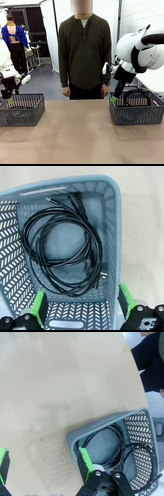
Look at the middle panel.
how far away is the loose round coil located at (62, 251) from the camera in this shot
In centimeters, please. About 31.9 centimetres.
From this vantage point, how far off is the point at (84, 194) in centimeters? About 26.8 centimetres.
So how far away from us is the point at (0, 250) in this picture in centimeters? About 23.8 centimetres.
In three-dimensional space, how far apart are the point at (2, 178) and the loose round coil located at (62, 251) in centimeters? About 23.5 centimetres.
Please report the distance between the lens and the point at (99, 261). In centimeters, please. About 29.1 centimetres.
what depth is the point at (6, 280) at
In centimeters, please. About 25.0 centimetres.
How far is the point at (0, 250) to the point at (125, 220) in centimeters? About 26.2 centimetres.
